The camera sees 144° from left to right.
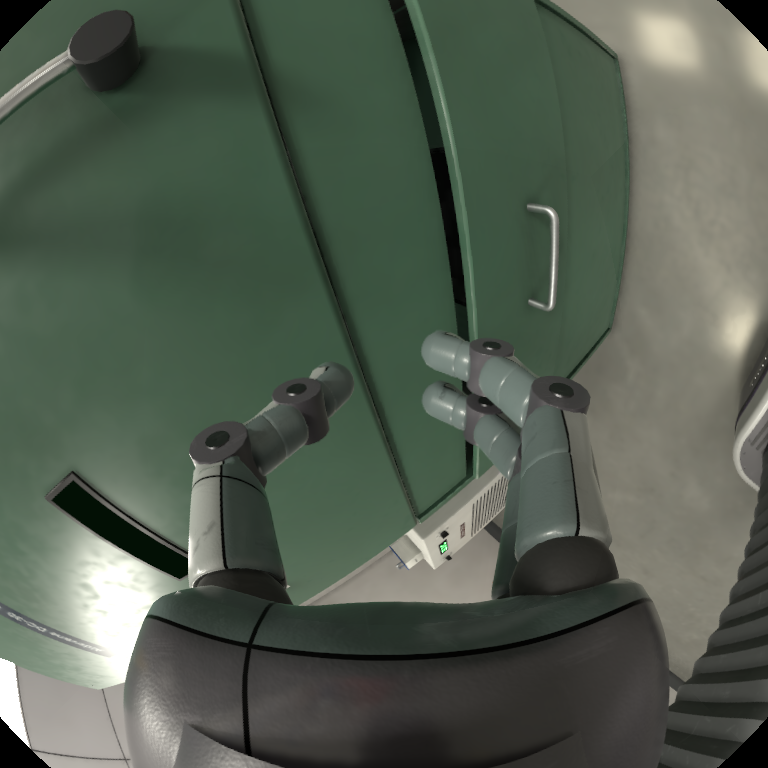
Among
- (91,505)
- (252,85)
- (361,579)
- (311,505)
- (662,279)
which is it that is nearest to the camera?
(252,85)

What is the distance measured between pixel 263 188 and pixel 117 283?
12.1cm

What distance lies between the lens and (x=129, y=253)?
13.9 cm

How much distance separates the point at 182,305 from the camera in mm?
179

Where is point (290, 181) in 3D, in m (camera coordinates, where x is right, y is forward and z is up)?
(-0.068, 0.181, 0.147)

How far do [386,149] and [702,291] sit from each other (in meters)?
0.92

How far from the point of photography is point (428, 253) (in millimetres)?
294

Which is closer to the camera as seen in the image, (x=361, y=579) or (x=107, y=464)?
(x=107, y=464)

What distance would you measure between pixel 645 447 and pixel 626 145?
1.08 meters

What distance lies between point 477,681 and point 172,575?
42.7cm

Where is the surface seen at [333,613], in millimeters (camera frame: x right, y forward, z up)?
(-7, 32, -30)

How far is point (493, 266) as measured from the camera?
321mm

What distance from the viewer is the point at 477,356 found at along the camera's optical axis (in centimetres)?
9.9

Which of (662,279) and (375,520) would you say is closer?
(375,520)

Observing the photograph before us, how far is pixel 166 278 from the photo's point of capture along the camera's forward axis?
0.536ft

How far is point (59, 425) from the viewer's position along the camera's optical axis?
14.3 centimetres

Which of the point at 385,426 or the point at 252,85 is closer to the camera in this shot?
the point at 252,85

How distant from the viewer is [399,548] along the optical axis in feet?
4.88

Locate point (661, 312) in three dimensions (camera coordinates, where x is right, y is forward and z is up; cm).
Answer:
(84.7, 64.6, 21.8)

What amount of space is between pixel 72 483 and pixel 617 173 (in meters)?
1.10

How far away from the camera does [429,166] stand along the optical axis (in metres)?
0.24

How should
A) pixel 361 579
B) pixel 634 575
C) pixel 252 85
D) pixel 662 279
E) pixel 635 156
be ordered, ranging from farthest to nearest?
pixel 361 579, pixel 634 575, pixel 662 279, pixel 635 156, pixel 252 85

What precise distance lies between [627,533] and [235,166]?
199.9 cm
